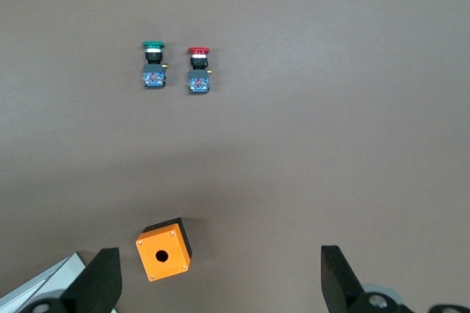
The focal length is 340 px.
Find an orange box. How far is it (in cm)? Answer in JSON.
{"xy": [164, 248], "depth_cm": 59.1}
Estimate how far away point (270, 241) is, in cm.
66.0
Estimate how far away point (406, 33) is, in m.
0.619
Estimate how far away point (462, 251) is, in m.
0.668
